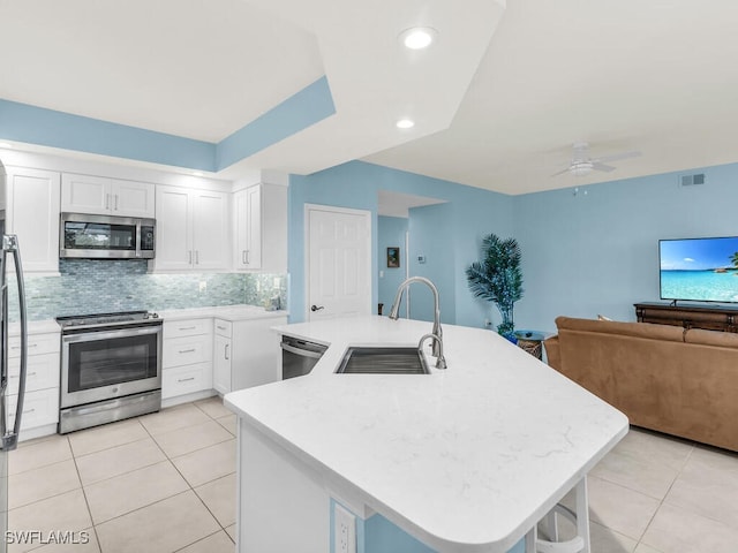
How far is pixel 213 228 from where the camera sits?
4355 mm

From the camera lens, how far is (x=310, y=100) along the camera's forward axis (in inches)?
109

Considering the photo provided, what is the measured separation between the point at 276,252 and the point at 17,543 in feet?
9.12

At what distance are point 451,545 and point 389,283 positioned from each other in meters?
7.64

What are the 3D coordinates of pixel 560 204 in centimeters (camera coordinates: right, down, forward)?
(327, -123, 655)

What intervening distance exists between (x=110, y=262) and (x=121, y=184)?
809mm

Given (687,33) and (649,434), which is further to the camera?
(649,434)

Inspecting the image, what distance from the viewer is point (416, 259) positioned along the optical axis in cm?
675

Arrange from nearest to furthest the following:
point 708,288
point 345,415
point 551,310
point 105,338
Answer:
point 345,415 < point 105,338 < point 708,288 < point 551,310

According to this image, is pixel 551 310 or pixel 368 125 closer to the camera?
pixel 368 125

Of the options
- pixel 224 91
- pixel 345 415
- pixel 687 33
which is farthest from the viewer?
pixel 224 91

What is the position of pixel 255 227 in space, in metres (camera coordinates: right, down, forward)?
(-1.20, -0.52, 4.05)

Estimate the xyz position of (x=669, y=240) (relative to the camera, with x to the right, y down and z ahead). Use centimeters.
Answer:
(418, -51, 535)

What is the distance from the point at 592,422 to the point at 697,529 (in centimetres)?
166

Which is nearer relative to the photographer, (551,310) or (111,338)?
(111,338)

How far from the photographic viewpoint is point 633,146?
4.34 meters

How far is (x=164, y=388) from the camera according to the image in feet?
12.5

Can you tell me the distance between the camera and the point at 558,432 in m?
1.09

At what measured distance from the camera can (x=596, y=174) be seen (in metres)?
5.62

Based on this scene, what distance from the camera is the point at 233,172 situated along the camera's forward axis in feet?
13.3

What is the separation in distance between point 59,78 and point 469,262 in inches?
215

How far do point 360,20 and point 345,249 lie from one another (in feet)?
10.2

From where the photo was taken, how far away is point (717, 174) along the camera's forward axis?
5117 millimetres
